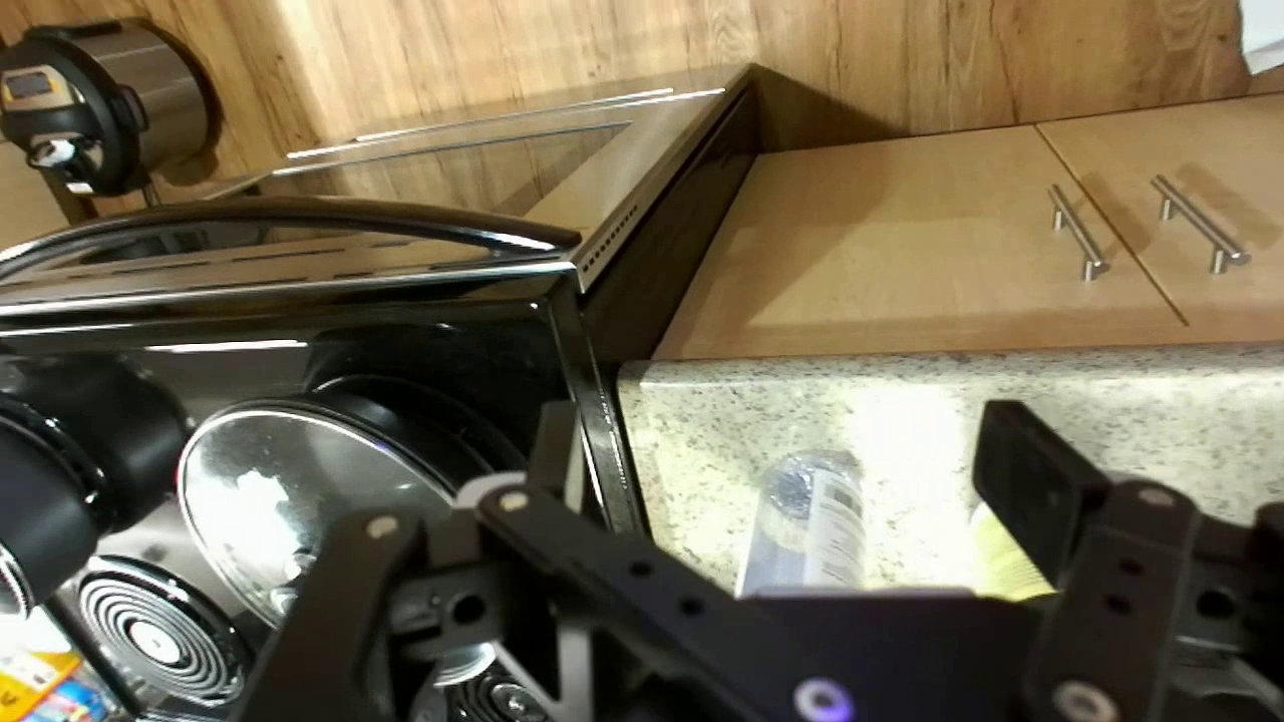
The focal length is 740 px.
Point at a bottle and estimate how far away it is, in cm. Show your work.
Location: (809, 519)
Opposite edges: (754, 524), (862, 519)
Size in the image = √((862 - 754)² + (524 - 519)²) = 108 px
Physical size ≈ 7.0 cm
Depth = focal length · physical size / size in the image = 740 · 7.0 / 108 = 48.0 cm
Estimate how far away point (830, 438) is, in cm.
52.7
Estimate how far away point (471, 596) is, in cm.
11.5
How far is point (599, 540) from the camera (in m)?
0.099
